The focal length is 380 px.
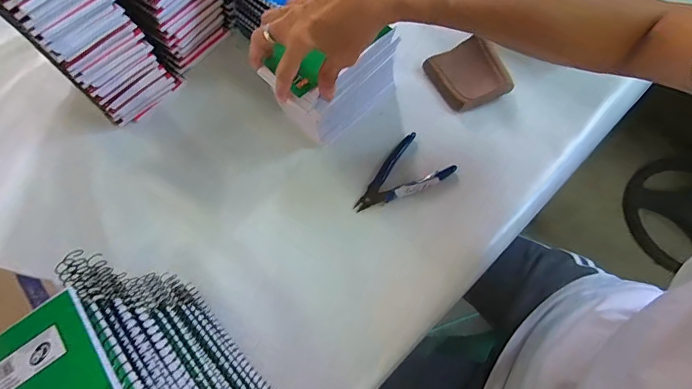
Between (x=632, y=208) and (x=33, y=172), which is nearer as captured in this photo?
(x=33, y=172)

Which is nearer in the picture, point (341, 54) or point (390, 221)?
point (341, 54)

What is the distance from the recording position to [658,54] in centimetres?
30.8

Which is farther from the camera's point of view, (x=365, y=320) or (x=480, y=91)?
(x=480, y=91)

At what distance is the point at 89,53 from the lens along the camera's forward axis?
42.3cm

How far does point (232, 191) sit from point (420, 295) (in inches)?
9.63

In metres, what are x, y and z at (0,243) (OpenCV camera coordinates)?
(-0.402, 0.057, 0.447)

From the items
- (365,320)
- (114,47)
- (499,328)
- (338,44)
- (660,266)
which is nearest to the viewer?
(338,44)

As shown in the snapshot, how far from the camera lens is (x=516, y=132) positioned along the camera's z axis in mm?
471

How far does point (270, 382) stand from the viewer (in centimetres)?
36.6

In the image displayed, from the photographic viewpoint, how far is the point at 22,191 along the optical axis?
48.4 centimetres

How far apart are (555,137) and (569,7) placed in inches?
7.36

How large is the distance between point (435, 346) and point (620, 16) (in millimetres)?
453

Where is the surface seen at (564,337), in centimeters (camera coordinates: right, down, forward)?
(23.3, 15.3, 41.0)

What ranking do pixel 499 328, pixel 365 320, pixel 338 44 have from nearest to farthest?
pixel 338 44 < pixel 365 320 < pixel 499 328

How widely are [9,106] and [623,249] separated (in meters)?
1.64

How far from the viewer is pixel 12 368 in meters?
0.22

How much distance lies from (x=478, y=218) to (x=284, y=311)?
238 millimetres

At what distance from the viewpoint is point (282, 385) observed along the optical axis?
36.6 centimetres

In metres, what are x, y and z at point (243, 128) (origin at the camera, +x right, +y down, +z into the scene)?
(-0.128, -0.083, 0.484)

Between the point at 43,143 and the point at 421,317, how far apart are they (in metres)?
0.53

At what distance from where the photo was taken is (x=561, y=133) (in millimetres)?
460

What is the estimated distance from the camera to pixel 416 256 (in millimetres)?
424
